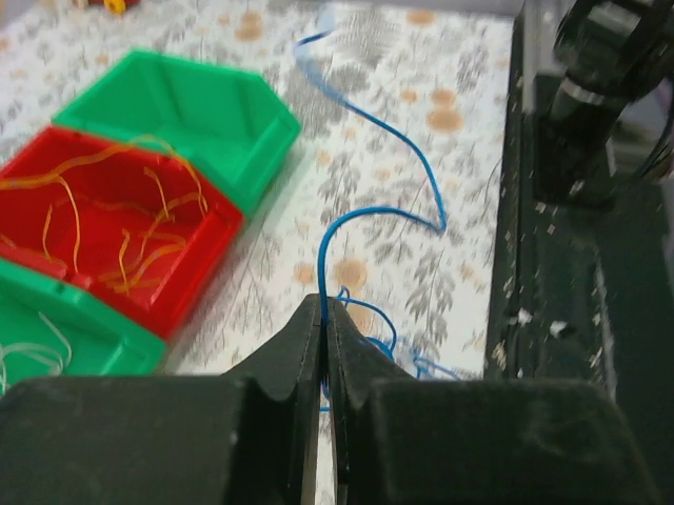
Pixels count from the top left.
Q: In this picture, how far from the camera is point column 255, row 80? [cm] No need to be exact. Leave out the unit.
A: 38
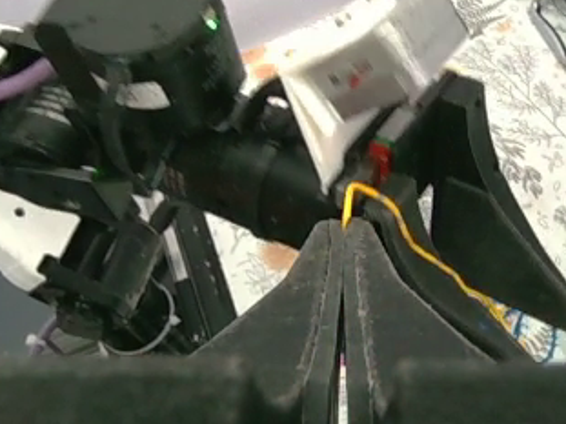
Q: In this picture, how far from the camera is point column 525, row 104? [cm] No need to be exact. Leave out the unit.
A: 64
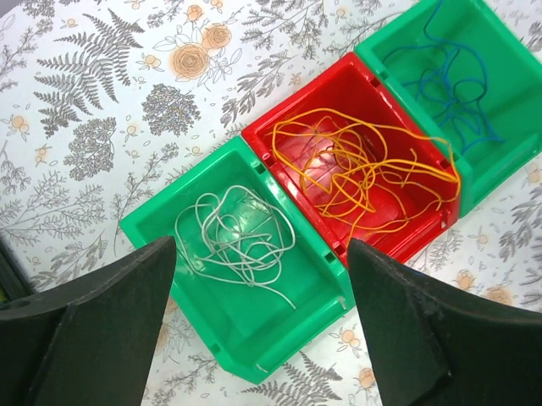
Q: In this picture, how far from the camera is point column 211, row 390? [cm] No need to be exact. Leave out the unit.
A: 32
